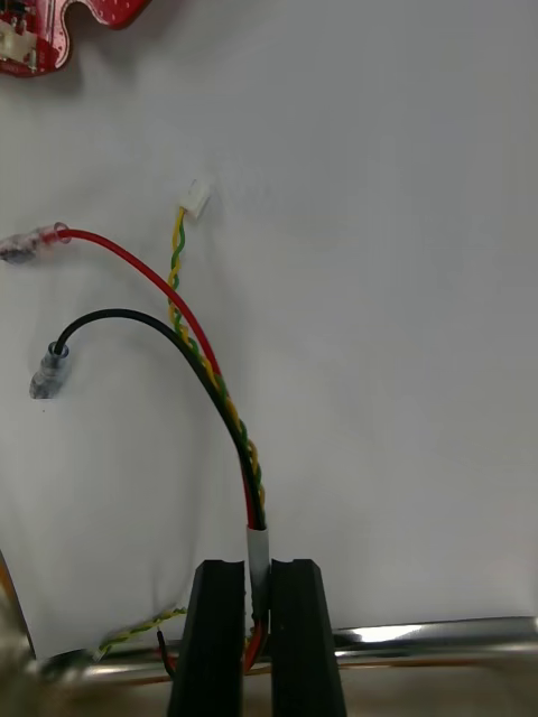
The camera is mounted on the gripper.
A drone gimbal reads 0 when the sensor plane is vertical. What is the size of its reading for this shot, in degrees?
67
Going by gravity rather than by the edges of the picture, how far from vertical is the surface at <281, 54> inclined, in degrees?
90
